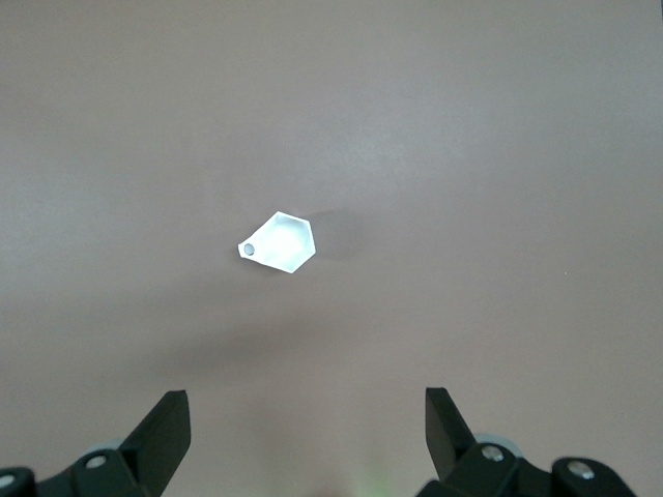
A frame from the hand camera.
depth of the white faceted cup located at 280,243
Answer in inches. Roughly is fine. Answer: That's 25 inches.
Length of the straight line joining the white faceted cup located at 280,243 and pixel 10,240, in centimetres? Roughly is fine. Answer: That's roughly 44 centimetres.
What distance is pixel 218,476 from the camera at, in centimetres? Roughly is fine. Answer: That's 71 centimetres.
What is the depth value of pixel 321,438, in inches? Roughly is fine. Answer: Approximately 28 inches.
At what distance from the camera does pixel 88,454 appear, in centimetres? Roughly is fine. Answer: Roughly 12 centimetres from the viewpoint.
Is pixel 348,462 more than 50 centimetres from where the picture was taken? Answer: Yep
